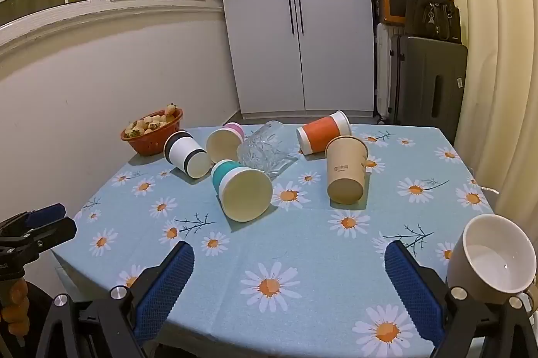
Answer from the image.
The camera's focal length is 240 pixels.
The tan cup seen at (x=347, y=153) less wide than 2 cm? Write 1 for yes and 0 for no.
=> 0
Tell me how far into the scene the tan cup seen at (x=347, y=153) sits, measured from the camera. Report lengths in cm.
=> 33.8 cm
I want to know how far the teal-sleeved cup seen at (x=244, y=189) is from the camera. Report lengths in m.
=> 0.309 m
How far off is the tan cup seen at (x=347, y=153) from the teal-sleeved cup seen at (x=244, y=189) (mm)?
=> 156 mm
